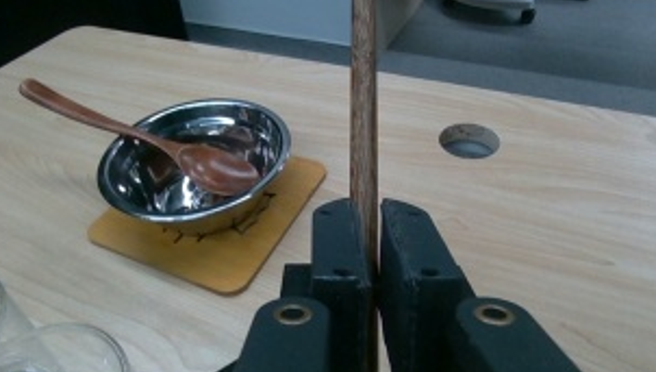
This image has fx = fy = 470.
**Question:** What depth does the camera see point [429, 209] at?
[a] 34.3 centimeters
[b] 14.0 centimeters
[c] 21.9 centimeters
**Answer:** a

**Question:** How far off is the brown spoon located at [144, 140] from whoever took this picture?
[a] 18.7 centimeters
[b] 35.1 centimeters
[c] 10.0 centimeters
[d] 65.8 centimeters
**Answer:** b

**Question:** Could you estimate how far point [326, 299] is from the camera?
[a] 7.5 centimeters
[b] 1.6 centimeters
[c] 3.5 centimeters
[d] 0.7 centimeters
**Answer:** a

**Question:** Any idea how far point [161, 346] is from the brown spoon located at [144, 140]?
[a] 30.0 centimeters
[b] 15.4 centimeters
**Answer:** b

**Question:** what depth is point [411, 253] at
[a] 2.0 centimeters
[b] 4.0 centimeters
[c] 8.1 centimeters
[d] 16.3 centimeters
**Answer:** c

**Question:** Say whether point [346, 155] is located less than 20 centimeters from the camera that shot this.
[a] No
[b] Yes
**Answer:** a

